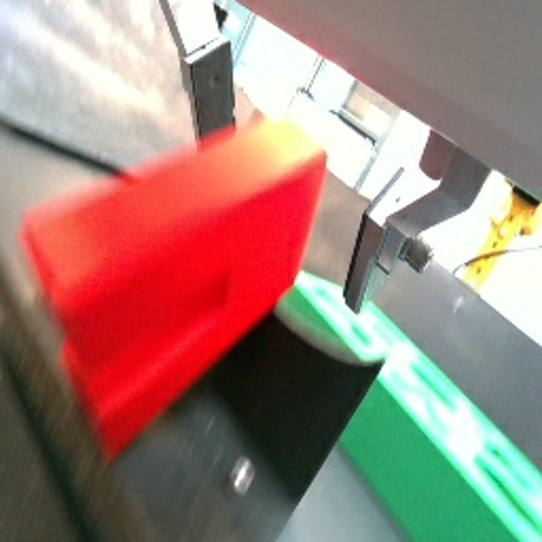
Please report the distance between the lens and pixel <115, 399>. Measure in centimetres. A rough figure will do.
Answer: 10 cm
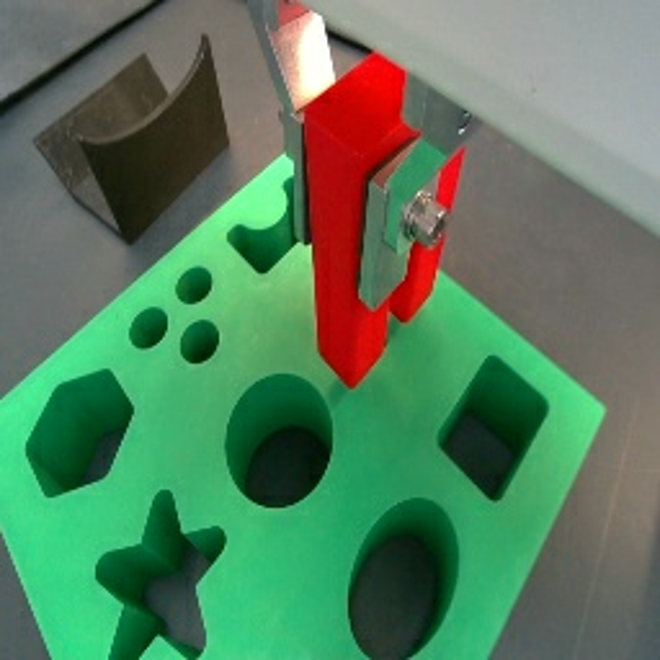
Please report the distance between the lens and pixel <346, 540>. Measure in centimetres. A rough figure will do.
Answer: 18 cm
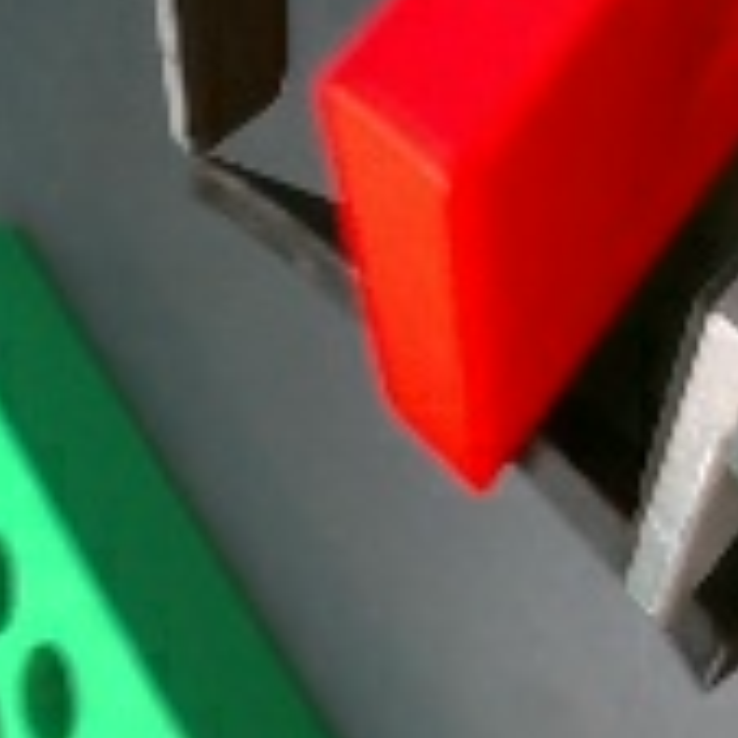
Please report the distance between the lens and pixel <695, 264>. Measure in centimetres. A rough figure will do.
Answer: 22 cm
